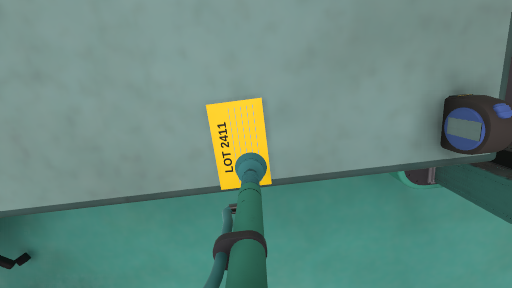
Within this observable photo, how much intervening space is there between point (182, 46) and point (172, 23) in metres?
0.029

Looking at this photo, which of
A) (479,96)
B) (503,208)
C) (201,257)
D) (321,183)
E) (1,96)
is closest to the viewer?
(479,96)

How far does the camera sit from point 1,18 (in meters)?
0.278

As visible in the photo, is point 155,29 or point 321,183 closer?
point 155,29

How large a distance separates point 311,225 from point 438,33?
1.089 metres

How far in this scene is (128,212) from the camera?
1.183 meters

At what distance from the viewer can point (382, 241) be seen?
1228mm

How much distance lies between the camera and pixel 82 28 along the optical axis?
0.921 ft

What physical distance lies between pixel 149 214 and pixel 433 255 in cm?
158.0

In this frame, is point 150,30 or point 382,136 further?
point 382,136

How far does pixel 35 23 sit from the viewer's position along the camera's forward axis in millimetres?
279

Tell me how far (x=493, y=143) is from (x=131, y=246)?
148.8 centimetres

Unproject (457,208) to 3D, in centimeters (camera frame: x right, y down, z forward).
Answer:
(105.9, 33.9, 117.5)

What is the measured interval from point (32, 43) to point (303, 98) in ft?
1.169

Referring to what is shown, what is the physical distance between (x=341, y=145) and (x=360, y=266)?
127.0 centimetres

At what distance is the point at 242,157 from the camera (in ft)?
0.738

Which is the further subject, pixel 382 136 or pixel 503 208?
pixel 503 208

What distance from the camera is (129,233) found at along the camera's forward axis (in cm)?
121.7

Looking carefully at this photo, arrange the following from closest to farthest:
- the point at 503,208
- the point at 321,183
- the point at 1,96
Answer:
the point at 1,96, the point at 503,208, the point at 321,183

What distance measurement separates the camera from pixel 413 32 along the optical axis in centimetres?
28.1

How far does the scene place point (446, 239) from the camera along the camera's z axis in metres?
1.225

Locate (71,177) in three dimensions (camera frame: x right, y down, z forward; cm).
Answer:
(-27.5, 5.0, 33.3)

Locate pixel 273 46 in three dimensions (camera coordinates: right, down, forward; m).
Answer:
(0.022, -0.125, 0.286)
